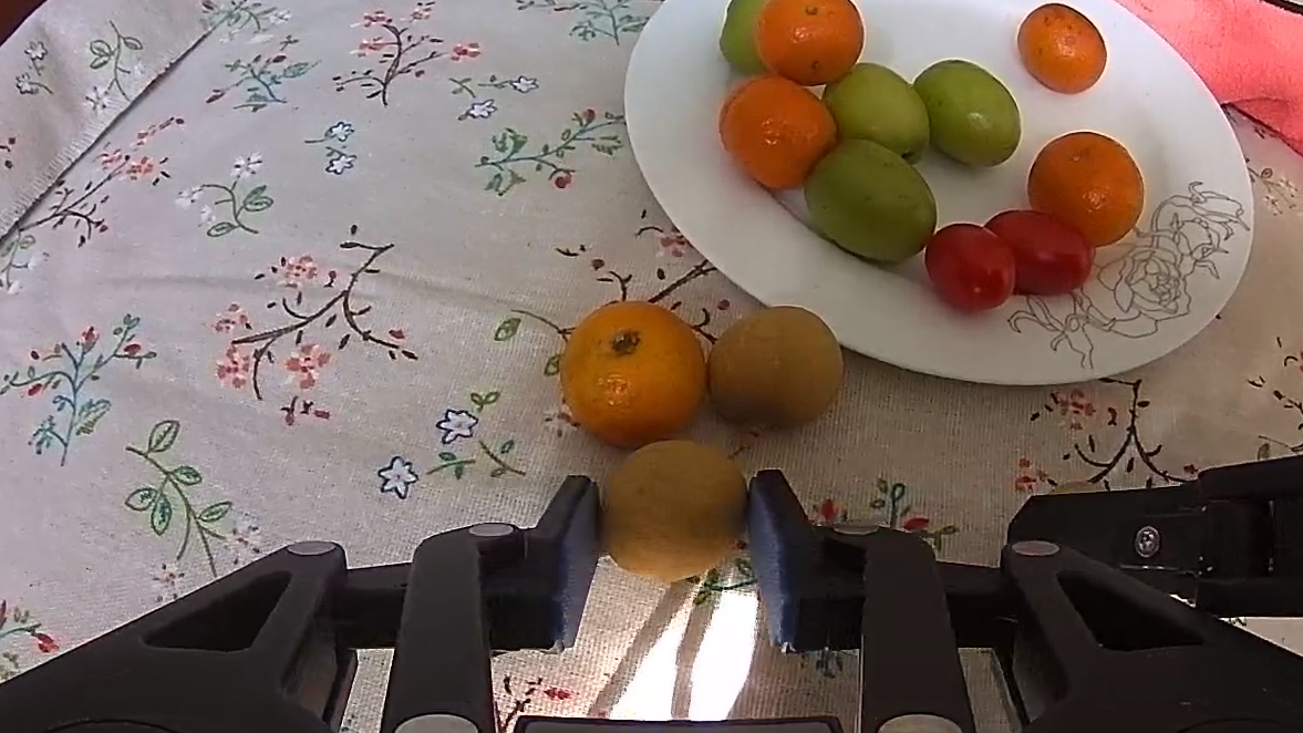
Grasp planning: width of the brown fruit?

3.0 centimeters

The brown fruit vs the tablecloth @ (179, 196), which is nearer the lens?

The brown fruit

